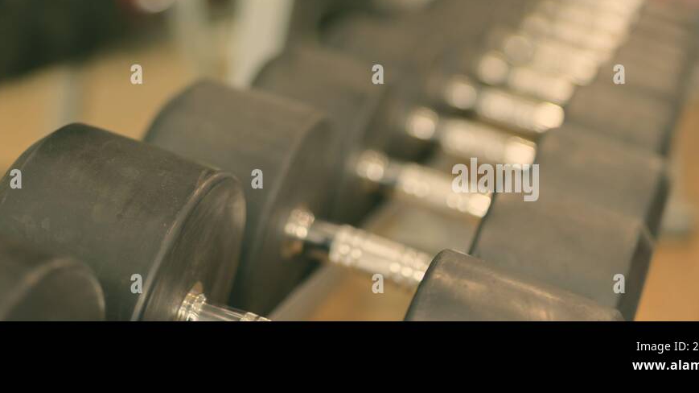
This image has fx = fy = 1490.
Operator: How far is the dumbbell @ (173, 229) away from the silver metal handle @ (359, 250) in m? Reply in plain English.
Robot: The distance separating the dumbbell @ (173, 229) and the silver metal handle @ (359, 250) is roughly 0.192 m.
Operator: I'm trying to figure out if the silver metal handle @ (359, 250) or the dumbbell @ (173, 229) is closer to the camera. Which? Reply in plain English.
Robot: Comparing the silver metal handle @ (359, 250) and the dumbbell @ (173, 229), the smaller distance from the camera belongs to the dumbbell.
